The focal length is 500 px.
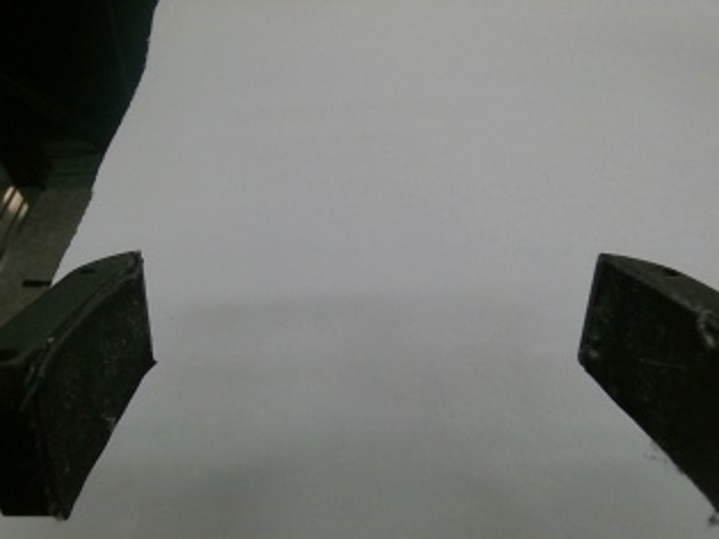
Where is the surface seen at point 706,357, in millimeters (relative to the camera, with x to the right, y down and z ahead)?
(51, 13, 78)

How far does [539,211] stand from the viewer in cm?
19.4

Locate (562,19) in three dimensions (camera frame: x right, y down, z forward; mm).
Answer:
(131, -162, 331)

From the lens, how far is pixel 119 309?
0.083 m

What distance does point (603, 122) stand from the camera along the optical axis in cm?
24.3

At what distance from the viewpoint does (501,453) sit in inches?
5.03

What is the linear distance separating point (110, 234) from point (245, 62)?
0.147 meters

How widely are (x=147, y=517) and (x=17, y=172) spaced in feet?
5.173

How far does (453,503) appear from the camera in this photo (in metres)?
0.119

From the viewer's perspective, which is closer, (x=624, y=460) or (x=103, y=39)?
(x=624, y=460)

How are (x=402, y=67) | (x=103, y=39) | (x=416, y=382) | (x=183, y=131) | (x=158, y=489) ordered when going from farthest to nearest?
(x=103, y=39) > (x=402, y=67) > (x=183, y=131) > (x=416, y=382) > (x=158, y=489)

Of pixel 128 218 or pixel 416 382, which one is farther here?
pixel 128 218

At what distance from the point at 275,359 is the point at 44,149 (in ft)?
5.243

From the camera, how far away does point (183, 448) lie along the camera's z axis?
125 mm

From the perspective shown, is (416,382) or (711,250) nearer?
(416,382)

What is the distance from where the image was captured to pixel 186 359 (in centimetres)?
14.2

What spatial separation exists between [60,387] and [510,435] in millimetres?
107

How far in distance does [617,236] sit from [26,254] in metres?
1.483

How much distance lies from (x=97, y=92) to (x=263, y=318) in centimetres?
144.9

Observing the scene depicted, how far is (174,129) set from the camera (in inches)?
8.87

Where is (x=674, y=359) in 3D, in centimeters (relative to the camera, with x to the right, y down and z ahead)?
(5.0, 1.5, 8.4)

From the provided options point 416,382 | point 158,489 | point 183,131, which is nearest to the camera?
point 158,489

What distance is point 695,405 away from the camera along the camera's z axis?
0.266ft
